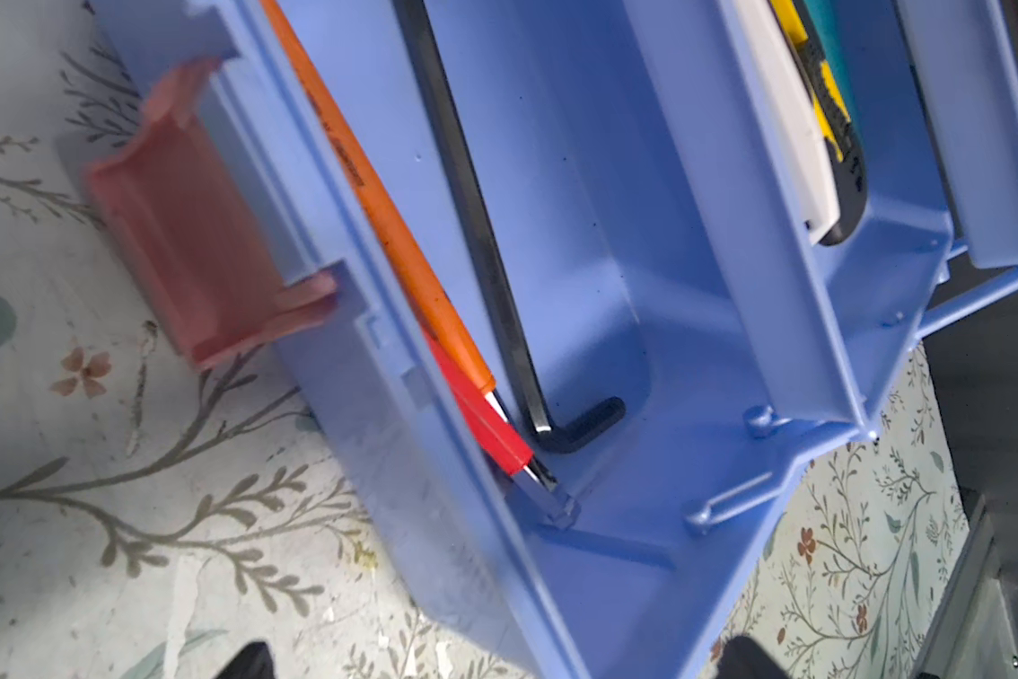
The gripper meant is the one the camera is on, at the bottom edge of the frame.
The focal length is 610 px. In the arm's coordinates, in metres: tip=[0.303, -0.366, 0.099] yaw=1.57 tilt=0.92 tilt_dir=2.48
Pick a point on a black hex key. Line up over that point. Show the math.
Black hex key: at (443, 113)
Where the gripper would land: (290, 594)
Error right in the image: about 0.032 m
Error up in the image: about 0.131 m
Image right, in the arm's axes = (cos(yaw), sin(yaw)) = (cos(1.57), sin(1.57)) = (0.001, 1.000)
Image up, in the arm's axes = (-sin(yaw), cos(yaw)) = (-1.000, 0.001)
Move = error right * image right + error up * image up = 0.032 * (0.001, 1.000) + 0.131 * (-1.000, 0.001) = (-0.131, 0.032) m
New position = tip + move = (0.303, -0.366) + (-0.131, 0.032) = (0.172, -0.334) m
Length of the move = sqrt((-0.131)^2 + 0.032^2) = 0.135 m
Lined up already (within 0.02 m)? 0.135 >= 0.02, so no
